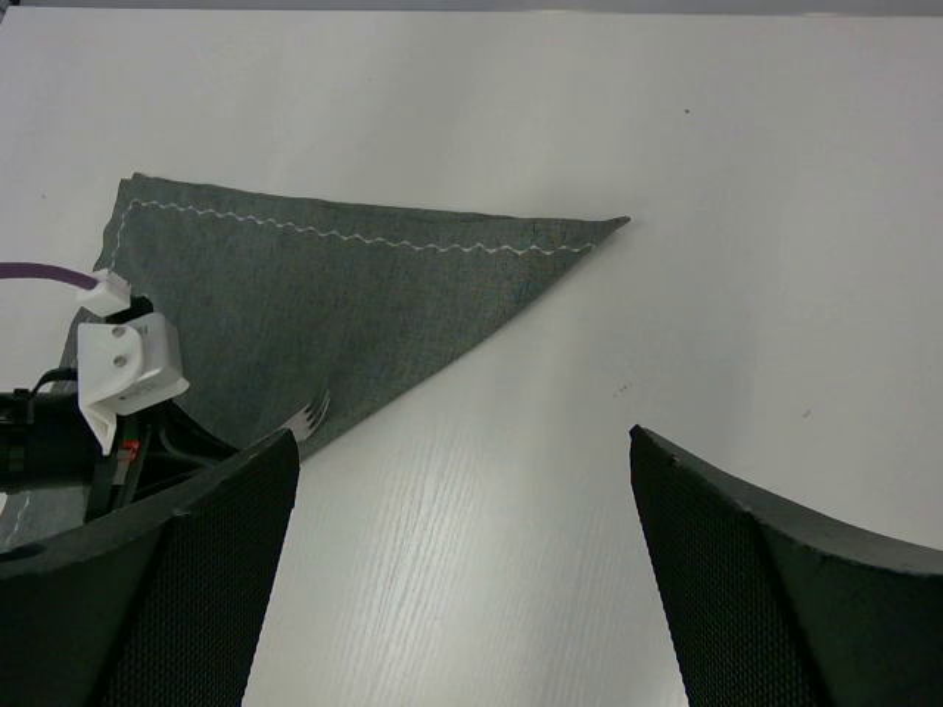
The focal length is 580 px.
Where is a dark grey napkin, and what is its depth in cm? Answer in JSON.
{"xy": [296, 298], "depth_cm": 46.3}
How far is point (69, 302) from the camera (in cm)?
54.7
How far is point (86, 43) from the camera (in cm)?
62.7
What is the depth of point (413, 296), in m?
0.430
